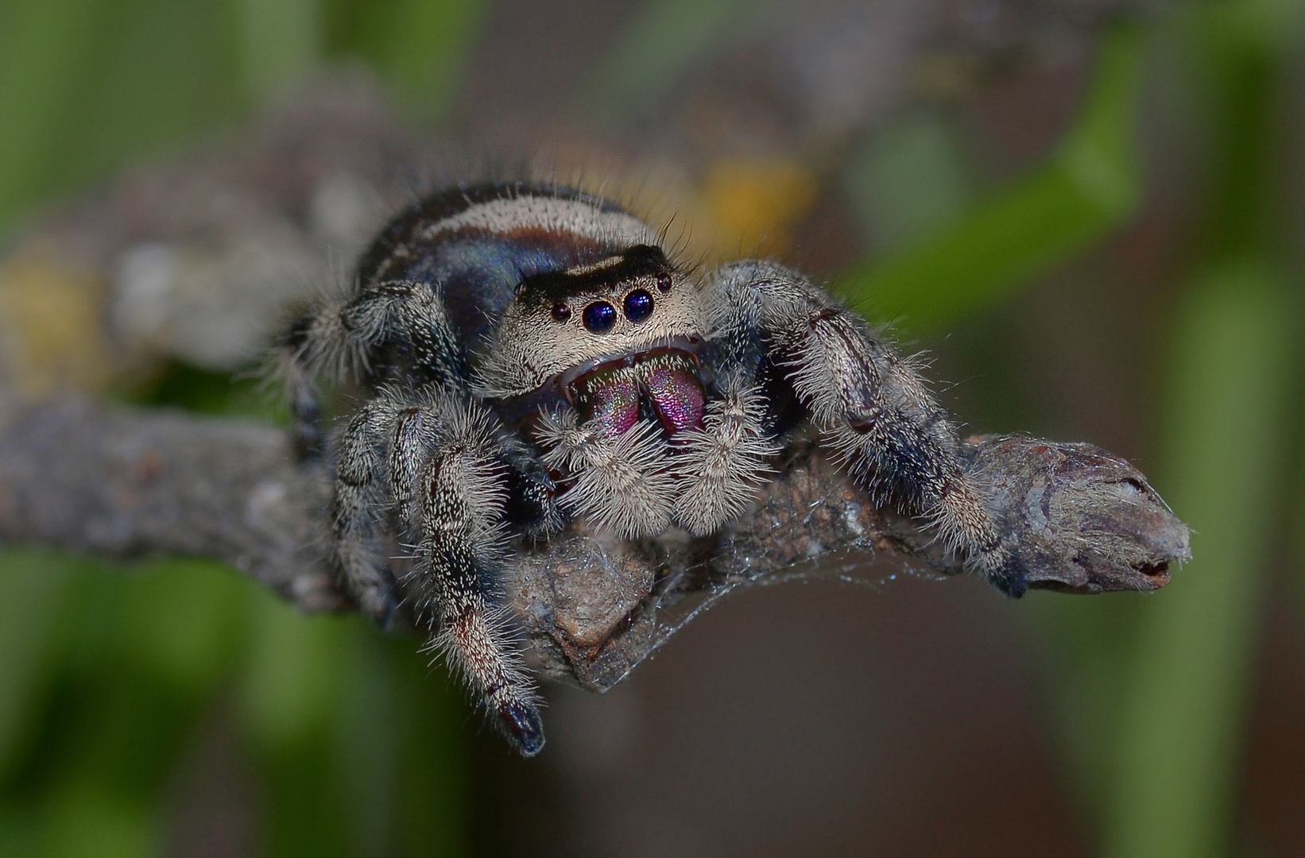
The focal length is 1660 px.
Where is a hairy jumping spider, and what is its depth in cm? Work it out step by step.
Location: (587, 407)
Endpoints: (295, 407), (937, 407)
Size in pixels = 937 − 295 = 642 px
Physical size ≈ 1.3 cm
Distance = focal length × physical size / size in pixels = 1660 × 1.3 / 642 = 3.4 cm
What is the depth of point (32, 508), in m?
0.040
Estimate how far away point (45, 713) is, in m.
0.044
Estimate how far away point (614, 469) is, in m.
0.032
